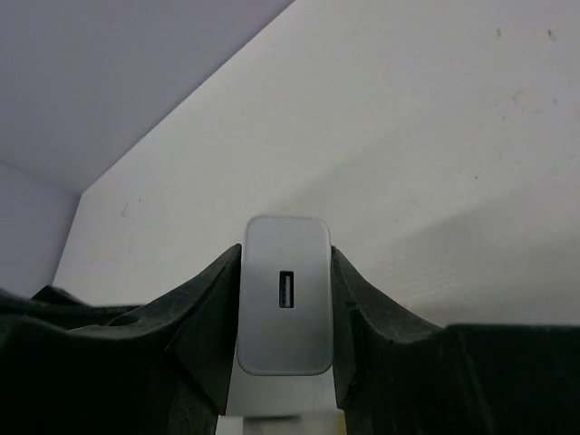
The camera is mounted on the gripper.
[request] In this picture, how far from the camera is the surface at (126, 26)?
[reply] ~52.5 cm.
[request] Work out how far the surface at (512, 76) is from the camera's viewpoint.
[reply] ~23.3 cm.
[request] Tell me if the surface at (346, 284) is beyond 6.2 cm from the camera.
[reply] Yes.
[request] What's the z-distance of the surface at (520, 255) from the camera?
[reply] ~18.9 cm.
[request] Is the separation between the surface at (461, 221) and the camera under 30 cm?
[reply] Yes.
